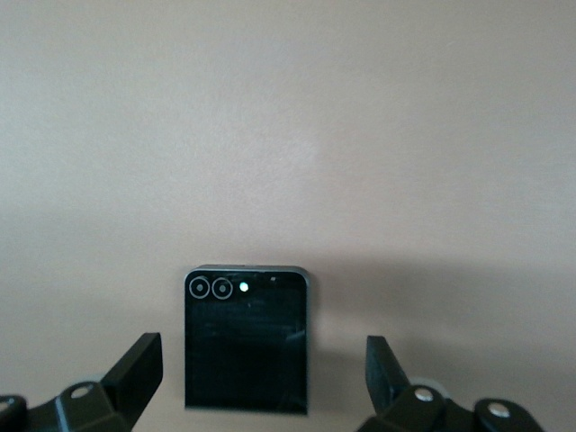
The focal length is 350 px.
The approach depth from the fingertips to the small black flip phone @ (245, 342) is about 0.029 meters.
